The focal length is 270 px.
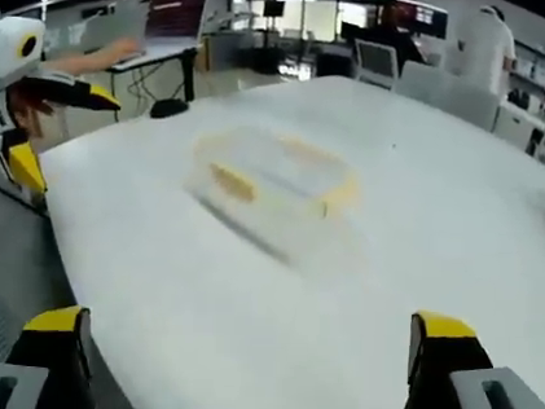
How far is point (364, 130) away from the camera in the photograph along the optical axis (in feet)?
1.923

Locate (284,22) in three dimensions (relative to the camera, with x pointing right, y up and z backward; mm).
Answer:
(325, 3679, -4696)

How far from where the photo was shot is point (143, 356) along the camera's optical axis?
178mm

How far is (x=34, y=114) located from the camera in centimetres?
21.5

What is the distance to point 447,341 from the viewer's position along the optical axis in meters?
0.074

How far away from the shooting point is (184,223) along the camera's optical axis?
307 millimetres

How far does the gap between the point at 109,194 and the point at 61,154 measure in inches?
9.16

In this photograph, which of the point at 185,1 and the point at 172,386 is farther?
the point at 185,1

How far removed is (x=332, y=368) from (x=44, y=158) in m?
0.604

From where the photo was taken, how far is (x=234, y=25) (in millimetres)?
4662

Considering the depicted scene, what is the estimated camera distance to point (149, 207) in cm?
32.3

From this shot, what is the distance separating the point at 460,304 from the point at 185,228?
1.055ft

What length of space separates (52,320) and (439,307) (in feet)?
1.012

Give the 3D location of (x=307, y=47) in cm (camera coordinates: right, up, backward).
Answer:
(71.5, 291.2, -449.5)

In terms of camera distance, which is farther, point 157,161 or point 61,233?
point 157,161

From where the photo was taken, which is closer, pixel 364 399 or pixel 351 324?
pixel 364 399

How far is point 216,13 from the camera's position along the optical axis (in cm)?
463.1
